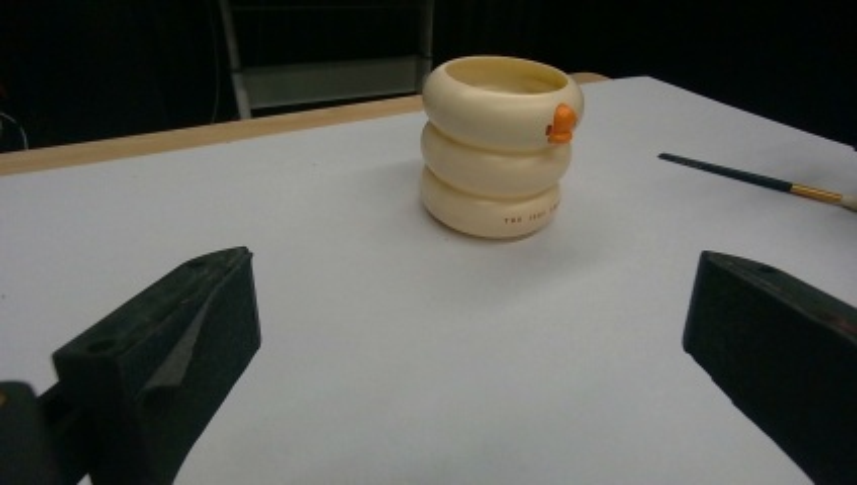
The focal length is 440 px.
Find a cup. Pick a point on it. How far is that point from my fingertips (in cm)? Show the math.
Where the fingertips would meet: pixel (466, 272), depth ≈ 11.4 cm
Cup: pixel (500, 146), depth ≈ 25.6 cm
Ahead = object depth − fingertip depth = 25.6 − 11.4 = 14.2 cm
Right of the fingertips ≈ 3.2 cm
Down from the fingertips ≈ -6.4 cm
Total distance = √(ahead² + right² + down²) = √(14.2² + 3.2² + (-6.4)²) = 15.9 cm
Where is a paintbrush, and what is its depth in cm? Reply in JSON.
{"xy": [752, 180], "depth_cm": 39.4}
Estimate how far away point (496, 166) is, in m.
0.26
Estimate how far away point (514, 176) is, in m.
0.27
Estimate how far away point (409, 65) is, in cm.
180.8
